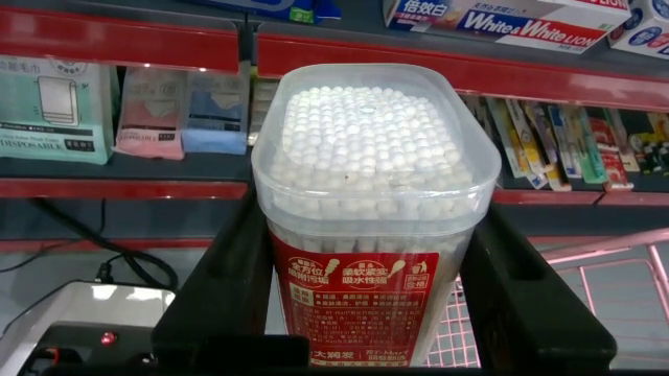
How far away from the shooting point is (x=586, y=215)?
122.2cm

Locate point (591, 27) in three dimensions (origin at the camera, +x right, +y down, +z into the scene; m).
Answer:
(0.259, -0.163, 0.335)

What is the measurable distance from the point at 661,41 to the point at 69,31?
0.594 m

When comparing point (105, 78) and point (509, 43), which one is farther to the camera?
point (105, 78)

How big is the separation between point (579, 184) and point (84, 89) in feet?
3.522

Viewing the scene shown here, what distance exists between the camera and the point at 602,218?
1219mm

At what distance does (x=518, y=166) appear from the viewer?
803 millimetres

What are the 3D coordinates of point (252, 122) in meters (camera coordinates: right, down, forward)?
(-0.153, -0.138, 0.687)

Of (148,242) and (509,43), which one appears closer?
(509,43)

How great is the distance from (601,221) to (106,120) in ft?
4.981

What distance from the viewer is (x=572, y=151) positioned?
85.0 centimetres

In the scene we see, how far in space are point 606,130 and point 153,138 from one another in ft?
3.602

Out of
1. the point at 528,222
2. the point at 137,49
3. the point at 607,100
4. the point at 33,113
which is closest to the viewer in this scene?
the point at 137,49

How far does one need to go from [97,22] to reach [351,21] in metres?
0.211

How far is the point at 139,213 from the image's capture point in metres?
1.034

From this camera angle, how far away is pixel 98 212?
100.9cm

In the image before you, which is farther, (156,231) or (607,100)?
(156,231)

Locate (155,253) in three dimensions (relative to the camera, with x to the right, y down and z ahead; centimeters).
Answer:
(-53.4, 18.9, 106.3)

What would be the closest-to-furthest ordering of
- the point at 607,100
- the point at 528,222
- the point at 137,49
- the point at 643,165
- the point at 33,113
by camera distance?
the point at 137,49 < the point at 607,100 < the point at 33,113 < the point at 643,165 < the point at 528,222

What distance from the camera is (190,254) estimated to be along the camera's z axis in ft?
3.535

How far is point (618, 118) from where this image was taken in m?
0.919

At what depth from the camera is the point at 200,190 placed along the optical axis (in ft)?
2.274

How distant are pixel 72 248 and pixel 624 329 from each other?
6.521 feet
